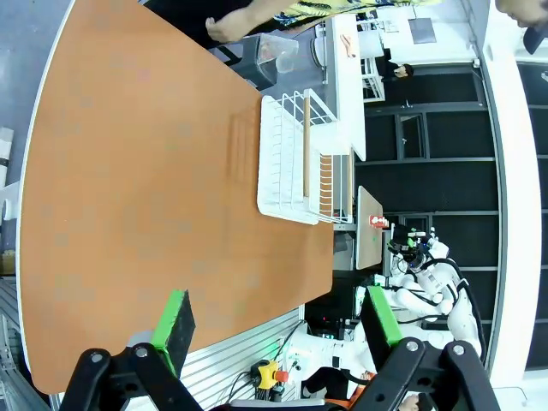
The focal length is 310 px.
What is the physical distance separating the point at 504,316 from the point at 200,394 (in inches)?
189.10

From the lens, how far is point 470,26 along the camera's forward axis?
4.03m

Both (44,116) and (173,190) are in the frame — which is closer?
(44,116)

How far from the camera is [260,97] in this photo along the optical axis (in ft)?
2.51

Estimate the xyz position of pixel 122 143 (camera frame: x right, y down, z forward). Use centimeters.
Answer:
(-21.8, -9.6, 40.4)

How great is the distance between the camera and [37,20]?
36.82 inches

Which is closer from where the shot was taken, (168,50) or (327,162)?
(168,50)

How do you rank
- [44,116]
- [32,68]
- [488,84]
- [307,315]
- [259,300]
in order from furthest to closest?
[488,84] > [307,315] > [32,68] > [259,300] > [44,116]

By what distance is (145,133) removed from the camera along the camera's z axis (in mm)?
443

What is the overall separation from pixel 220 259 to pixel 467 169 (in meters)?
5.04

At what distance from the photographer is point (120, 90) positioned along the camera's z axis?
39.5 centimetres

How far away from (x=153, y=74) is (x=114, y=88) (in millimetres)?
88

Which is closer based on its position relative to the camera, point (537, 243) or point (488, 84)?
point (537, 243)

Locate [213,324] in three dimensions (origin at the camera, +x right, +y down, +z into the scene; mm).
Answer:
(-118, 225, 579)

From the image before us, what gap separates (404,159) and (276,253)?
15.682 ft

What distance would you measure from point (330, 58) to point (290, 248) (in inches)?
38.57

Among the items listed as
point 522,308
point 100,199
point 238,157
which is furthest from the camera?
point 522,308

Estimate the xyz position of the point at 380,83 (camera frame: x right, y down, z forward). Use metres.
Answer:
(1.666, -1.972, 4.370)

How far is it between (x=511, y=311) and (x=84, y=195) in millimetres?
5175

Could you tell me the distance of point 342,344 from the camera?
1.05 meters

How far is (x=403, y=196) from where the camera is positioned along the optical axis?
4914 millimetres

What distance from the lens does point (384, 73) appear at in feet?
14.35

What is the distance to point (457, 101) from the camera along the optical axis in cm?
446.1
